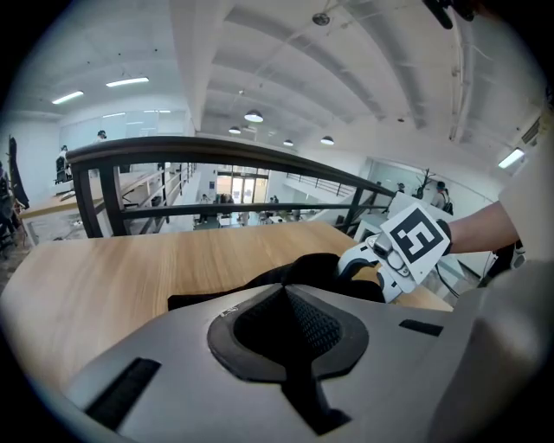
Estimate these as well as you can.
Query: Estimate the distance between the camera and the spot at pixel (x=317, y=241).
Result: 43.2 centimetres, roughly.
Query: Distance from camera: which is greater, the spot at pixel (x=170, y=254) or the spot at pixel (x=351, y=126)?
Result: The spot at pixel (x=351, y=126).
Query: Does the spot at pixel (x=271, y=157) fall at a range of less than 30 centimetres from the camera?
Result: No
